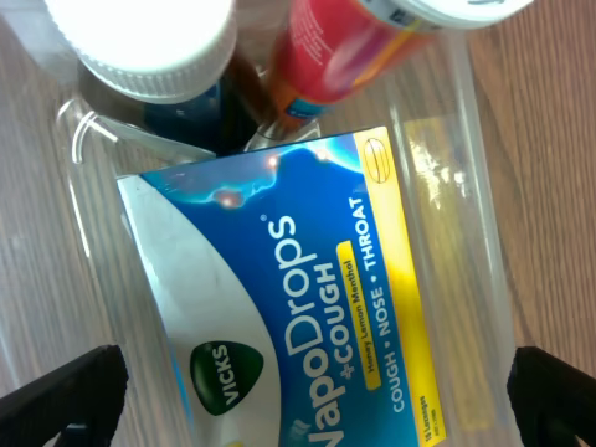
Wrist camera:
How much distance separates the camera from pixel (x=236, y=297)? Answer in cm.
11.3
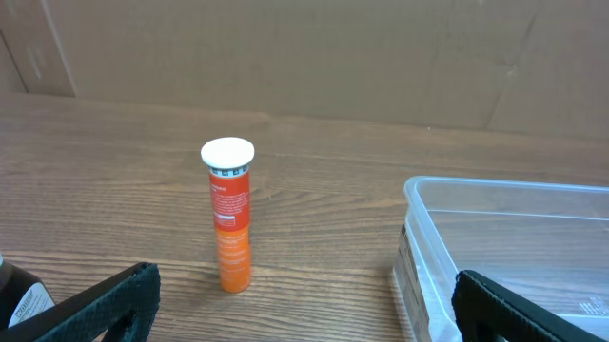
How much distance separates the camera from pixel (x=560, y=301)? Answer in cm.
28.4
